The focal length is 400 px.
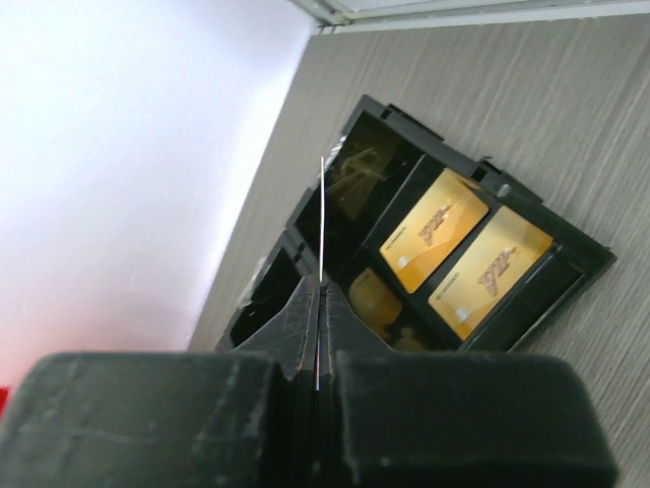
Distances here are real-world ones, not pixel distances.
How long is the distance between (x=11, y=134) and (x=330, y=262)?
1.270 ft

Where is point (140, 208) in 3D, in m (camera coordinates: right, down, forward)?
(-0.249, -0.046, 0.530)

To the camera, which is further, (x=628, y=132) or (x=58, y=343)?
(x=58, y=343)

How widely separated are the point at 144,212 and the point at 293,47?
30.7cm

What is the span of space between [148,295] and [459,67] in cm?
49.9

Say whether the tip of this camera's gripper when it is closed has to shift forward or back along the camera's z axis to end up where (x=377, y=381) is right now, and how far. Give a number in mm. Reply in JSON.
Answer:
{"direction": "back", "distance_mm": 116}

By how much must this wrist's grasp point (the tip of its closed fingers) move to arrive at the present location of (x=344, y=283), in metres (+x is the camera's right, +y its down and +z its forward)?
(0.018, 0.015, 0.187)

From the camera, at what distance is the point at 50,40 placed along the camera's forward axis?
42.2 cm

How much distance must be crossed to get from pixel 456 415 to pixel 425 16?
420mm

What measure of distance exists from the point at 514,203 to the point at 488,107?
137 mm

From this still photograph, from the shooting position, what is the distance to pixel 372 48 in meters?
0.416

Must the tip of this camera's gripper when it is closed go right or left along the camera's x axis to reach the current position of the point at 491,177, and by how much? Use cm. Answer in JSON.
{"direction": "right", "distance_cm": 8.2}

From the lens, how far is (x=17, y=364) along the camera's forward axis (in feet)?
1.714

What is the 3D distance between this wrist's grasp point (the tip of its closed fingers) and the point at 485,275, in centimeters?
15.4

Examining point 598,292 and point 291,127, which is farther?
point 291,127

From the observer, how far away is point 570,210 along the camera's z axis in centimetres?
23.3

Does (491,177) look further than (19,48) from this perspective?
No

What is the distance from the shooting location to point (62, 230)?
1.615ft

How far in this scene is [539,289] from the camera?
7.82 inches

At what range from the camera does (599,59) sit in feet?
0.787

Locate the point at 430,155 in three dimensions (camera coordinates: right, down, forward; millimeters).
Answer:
(58, -49, 221)

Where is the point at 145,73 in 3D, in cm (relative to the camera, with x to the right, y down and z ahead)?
(-21.9, -20.5, 47.7)

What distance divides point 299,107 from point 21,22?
0.987 feet

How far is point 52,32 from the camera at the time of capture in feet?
1.379

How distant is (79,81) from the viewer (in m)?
0.448

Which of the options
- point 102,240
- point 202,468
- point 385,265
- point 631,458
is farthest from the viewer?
point 102,240

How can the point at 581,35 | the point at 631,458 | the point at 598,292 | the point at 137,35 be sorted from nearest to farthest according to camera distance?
the point at 631,458 < the point at 598,292 < the point at 581,35 < the point at 137,35
